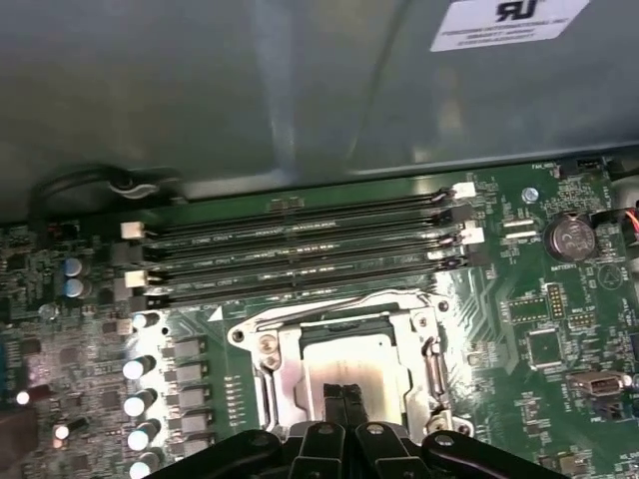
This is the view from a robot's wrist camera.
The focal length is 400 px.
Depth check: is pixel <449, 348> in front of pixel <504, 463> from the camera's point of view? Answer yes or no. No.
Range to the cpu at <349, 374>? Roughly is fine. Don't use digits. One hundred seventy millimetres.
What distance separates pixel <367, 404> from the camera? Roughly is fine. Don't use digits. One hundred sixty-nine millimetres.
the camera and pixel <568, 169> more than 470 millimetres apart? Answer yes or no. No.
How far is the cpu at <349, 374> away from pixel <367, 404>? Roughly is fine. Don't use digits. Fifteen millimetres.
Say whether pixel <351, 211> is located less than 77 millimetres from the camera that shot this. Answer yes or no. No.
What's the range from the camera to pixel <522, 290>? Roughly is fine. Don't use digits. One hundred eighty-six millimetres.
